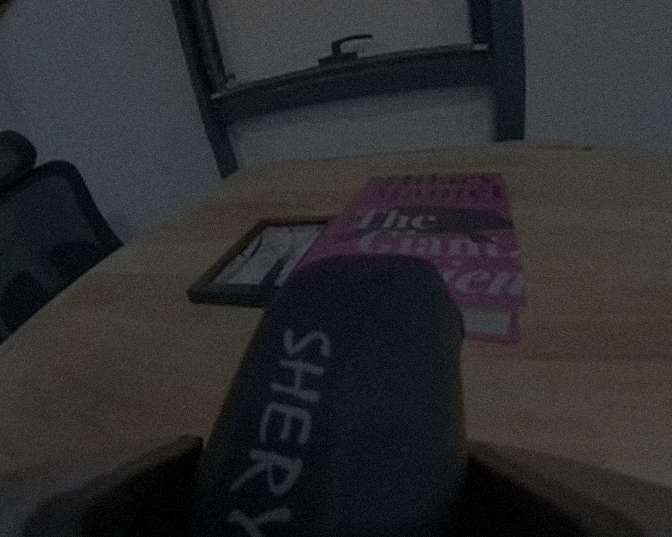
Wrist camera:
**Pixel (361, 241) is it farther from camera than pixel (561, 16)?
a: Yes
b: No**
b

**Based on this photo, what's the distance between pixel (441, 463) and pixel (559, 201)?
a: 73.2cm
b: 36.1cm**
b

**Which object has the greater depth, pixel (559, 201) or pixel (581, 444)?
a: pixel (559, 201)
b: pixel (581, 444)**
a

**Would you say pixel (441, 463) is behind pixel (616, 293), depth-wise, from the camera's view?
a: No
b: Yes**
a

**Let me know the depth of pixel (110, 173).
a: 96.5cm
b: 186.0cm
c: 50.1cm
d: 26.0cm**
a

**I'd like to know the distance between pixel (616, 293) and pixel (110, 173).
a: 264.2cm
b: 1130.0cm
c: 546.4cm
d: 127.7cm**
d

